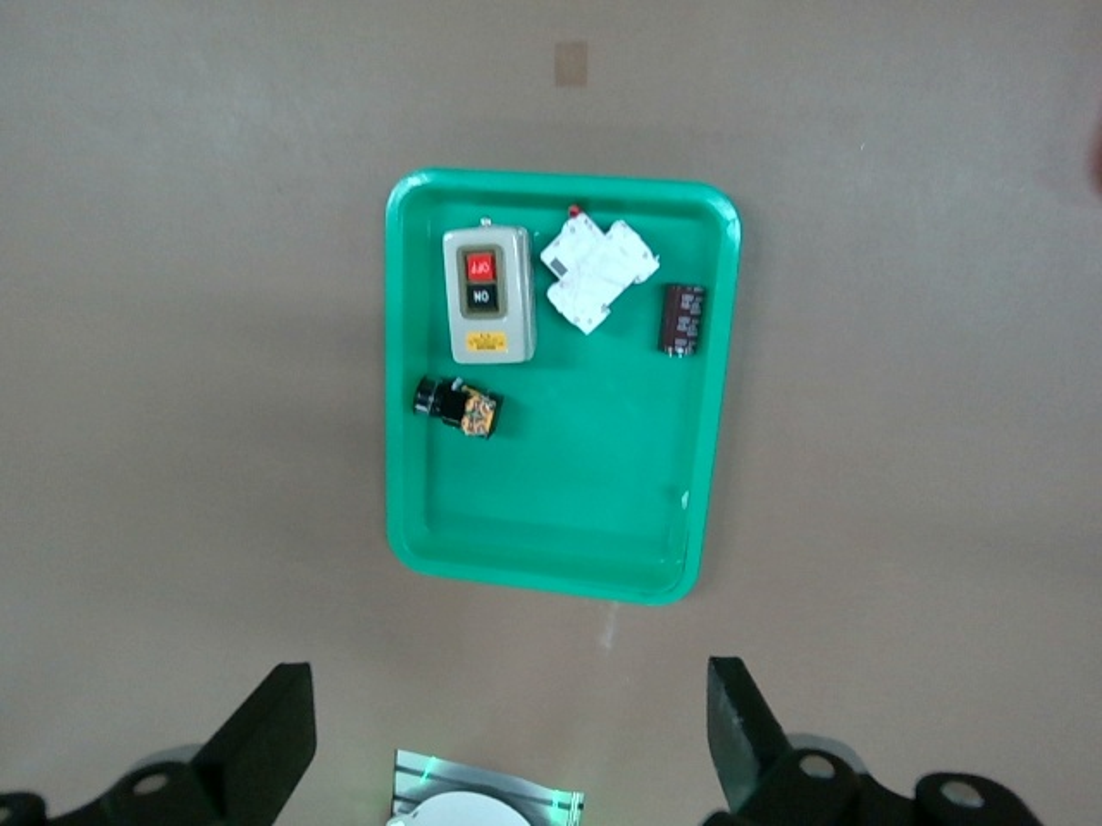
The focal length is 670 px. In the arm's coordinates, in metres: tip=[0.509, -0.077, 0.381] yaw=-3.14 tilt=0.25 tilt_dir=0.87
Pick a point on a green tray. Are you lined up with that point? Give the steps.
Green tray: at (569, 499)
Going straight down, the gripper lands at: (623, 365)
Gap right in the picture: about -0.045 m
Gap up in the picture: about -0.117 m
Picture right, in the arm's axes = (cos(yaw), sin(yaw)) = (cos(-3.14), sin(-3.14)) = (-1.000, -0.002)
Picture up, in the arm's axes = (-sin(yaw), cos(yaw)) = (0.002, -1.000)
Move = gap right * picture right + gap up * picture up = -0.045 * (-1.000, -0.002) + (-0.117) * (0.002, -1.000) = (0.045, 0.117) m
Target = tip + move = (0.509, -0.077) + (0.045, 0.117) = (0.554, 0.040) m
Length of the move = sqrt(0.045^2 + 0.117^2) = 0.125 m
Lined up (within 0.02 m)? 0.125 >= 0.02, so no
